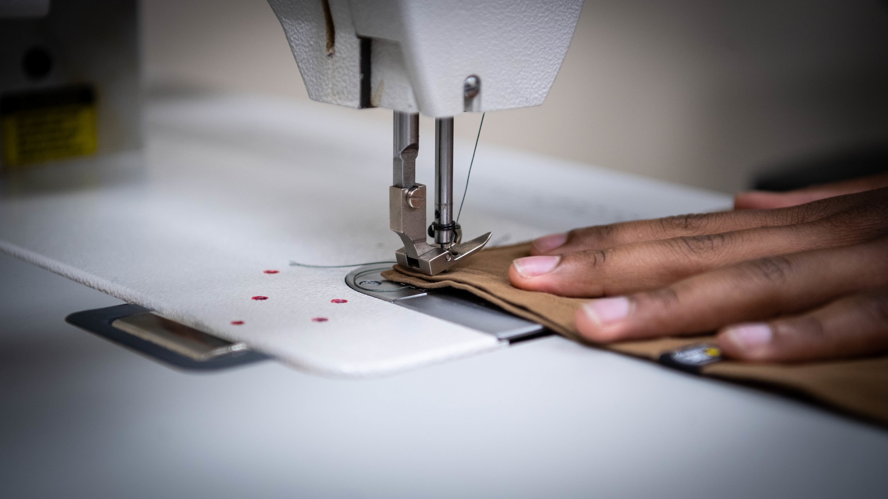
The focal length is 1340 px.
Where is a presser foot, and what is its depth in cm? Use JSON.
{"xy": [441, 256], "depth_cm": 37.3}
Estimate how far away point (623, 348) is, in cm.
32.5
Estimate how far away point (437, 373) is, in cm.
32.0
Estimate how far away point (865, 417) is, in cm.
29.1
